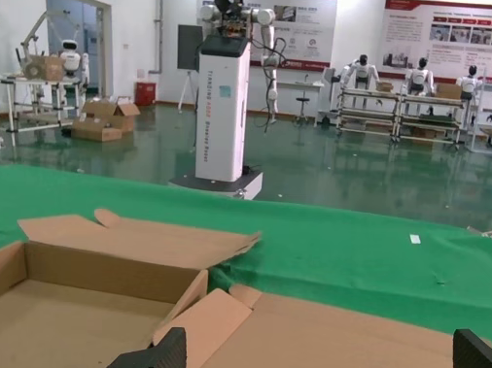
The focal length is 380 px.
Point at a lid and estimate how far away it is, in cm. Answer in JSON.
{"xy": [136, 240], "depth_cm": 59.7}
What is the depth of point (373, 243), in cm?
68.2
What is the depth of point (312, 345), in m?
0.397
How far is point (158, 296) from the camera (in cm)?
46.1
